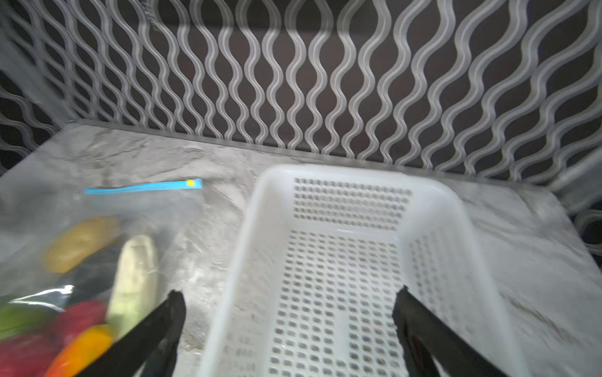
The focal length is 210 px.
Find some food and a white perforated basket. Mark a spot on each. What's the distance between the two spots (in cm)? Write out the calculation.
Food: pixel (91, 234), depth ≈ 32.3 cm
White perforated basket: pixel (345, 234), depth ≈ 34.5 cm
Offset across the image ≈ 39.7 cm
Depth offset = 34.5 − 32.3 = 2.2 cm
Straight-line distance = √(offset across the image² + depth offset²) = √(39.7² + 2.2²) = 39.8 cm
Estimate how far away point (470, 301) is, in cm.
21.8
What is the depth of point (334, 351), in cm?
25.9
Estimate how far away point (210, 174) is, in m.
0.443
